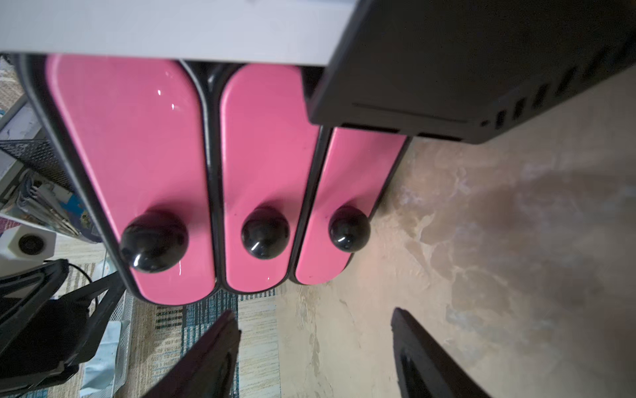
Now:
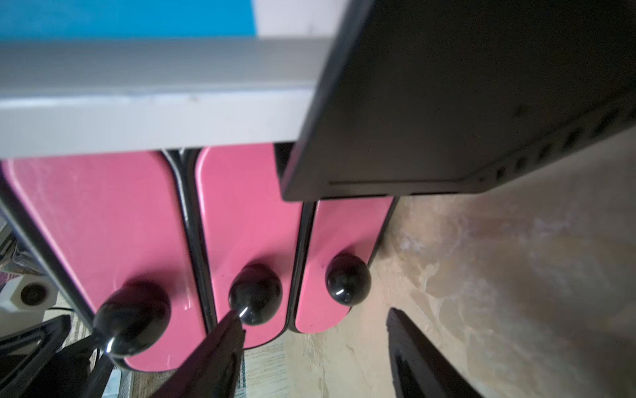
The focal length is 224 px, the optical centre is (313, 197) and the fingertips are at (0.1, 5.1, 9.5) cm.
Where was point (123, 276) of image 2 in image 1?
[145, 203]
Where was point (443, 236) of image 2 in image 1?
[441, 188]
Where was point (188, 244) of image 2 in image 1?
[207, 178]
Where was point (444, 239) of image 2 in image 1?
[442, 191]
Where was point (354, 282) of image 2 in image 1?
[355, 232]
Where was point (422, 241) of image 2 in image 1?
[421, 195]
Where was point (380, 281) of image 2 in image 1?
[377, 237]
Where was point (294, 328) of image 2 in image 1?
[294, 279]
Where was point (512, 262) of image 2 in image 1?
[501, 205]
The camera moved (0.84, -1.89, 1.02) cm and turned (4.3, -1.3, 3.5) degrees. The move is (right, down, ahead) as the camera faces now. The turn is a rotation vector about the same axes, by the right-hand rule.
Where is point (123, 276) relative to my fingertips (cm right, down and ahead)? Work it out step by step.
Same point in image 1: (145, 203)
Lens distortion: small, but non-square pixels can throw off triangulation
Estimated depth ≈ 11.1 cm
Right of the camera ≈ -9.5 cm
Down from the camera ≈ 3.6 cm
From the fingertips = (right, down, depth) − fingertips = (-9.5, 3.6, 11.1) − (0.1, 5.1, 9.5) = (-9.6, -1.5, 1.6) cm
Between the fingers? no
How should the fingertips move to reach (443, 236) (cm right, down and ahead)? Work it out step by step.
Same point in image 1: (441, 188)
Lens distortion: small, but non-square pixels can throw off triangulation
Estimated depth ≈ 11.9 cm
Right of the camera ≈ 6.9 cm
Down from the camera ≈ 1.9 cm
From the fingertips = (right, down, depth) − fingertips = (6.9, 1.9, 11.9) − (0.1, 5.1, 9.5) = (6.8, -3.2, 2.4) cm
Between the fingers? no
